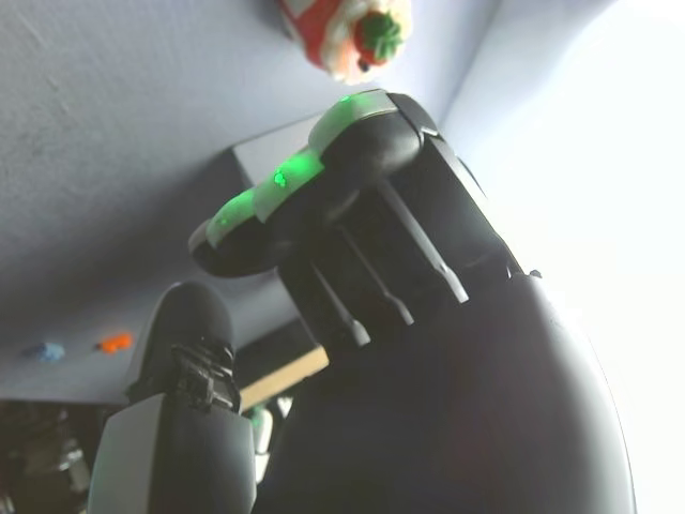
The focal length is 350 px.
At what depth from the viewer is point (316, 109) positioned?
0.952ft

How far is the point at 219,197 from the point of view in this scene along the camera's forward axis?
0.316m

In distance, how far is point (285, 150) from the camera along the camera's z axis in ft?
0.941
